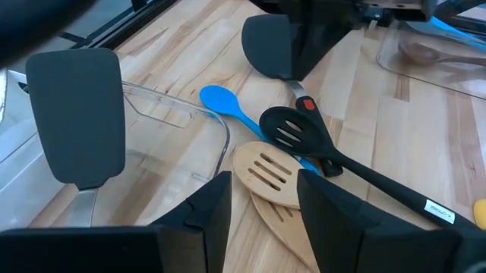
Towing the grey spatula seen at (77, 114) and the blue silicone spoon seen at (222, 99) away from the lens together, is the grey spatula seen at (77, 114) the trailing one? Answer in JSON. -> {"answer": "yes"}
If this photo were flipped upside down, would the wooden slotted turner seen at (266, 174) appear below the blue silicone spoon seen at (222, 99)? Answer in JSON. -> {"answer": "no"}
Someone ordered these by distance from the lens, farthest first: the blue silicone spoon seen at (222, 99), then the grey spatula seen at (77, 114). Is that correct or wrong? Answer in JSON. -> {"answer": "correct"}
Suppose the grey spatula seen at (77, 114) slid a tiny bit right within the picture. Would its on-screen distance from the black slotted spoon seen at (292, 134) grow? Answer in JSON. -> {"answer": "no"}
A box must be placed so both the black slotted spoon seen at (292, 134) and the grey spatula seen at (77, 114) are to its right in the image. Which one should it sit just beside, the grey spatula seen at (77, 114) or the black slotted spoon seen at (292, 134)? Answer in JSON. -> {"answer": "the grey spatula"}
